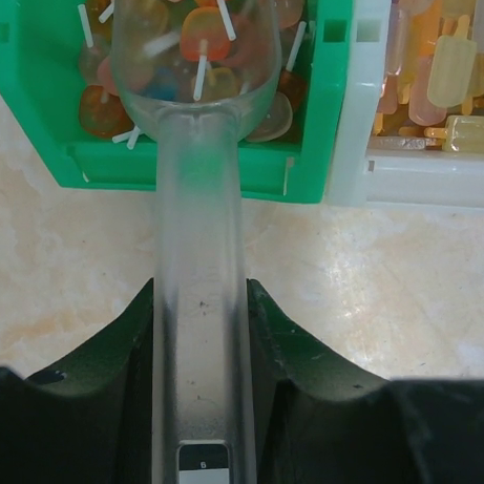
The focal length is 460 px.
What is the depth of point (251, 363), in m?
0.111
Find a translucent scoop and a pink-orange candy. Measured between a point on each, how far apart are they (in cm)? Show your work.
Translucent scoop: at (196, 124), depth ≈ 13.6 cm
Pink-orange candy: at (203, 38), depth ≈ 14.2 cm
Offset across the image ≈ 2.9 cm
Depth offset = 14.2 - 13.6 = 0.6 cm
Straight-line distance = √(offset across the image² + depth offset²) = √(2.9² + 0.6²) = 3.0 cm
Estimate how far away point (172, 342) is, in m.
0.114
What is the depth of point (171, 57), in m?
0.142
